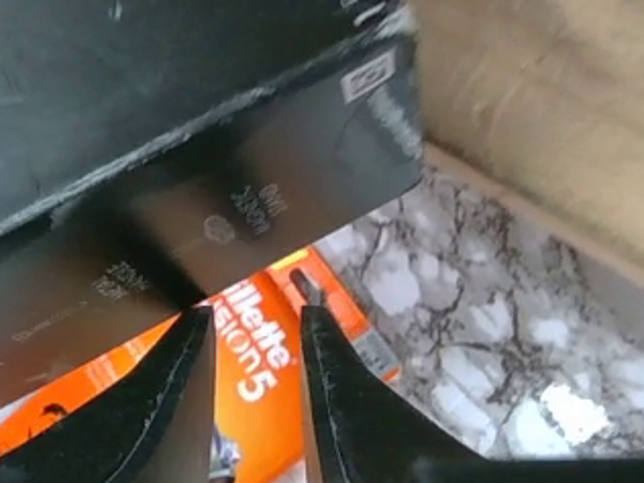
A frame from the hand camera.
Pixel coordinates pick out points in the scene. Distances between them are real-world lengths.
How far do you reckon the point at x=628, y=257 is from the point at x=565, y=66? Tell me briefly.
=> ~3.5 cm
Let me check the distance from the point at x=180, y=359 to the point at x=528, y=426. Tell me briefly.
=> Best guess: 24.8 cm.
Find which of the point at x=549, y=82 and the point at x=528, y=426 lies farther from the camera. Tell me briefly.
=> The point at x=528, y=426.
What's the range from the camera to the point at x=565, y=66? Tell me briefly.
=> Roughly 14.0 cm.
